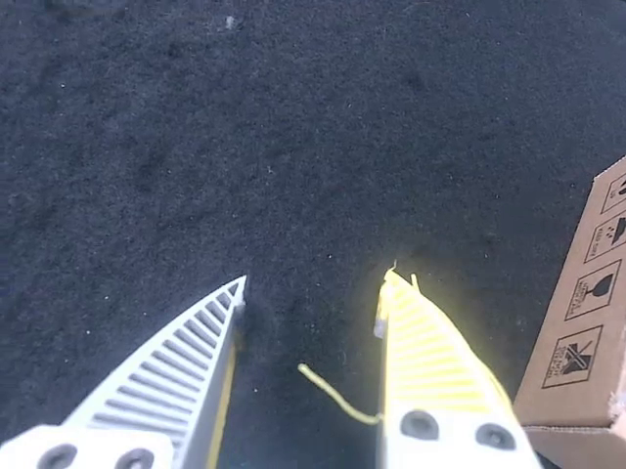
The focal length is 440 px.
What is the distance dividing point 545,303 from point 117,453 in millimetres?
186

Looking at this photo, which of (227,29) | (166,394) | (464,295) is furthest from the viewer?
(227,29)

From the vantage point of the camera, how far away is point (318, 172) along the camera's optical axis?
0.205m

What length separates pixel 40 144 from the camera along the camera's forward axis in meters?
0.187

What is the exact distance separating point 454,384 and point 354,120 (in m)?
0.157

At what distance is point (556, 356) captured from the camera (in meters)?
0.169

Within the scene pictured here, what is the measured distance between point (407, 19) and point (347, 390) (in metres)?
0.211

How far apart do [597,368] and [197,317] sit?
0.128 meters

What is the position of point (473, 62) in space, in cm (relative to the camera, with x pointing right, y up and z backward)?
(9.8, 9.5, -25.4)

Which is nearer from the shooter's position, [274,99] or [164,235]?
[164,235]

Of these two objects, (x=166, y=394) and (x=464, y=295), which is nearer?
(x=166, y=394)

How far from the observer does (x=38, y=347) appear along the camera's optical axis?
0.153 meters

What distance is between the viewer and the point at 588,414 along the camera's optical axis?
0.138 meters

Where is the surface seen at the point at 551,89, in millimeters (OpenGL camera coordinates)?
(144, 80, -256)

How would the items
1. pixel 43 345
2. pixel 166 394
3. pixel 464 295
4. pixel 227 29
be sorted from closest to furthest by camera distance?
pixel 166 394 < pixel 43 345 < pixel 464 295 < pixel 227 29

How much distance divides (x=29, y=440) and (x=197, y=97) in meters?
0.172

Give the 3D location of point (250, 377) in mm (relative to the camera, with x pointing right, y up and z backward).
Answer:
(-18, -54, -161)

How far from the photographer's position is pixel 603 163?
0.238 metres

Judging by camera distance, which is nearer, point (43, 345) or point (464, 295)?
point (43, 345)

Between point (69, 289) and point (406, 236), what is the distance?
137 millimetres

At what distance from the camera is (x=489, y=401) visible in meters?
0.085

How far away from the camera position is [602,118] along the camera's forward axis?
0.835 ft

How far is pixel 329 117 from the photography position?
0.722ft
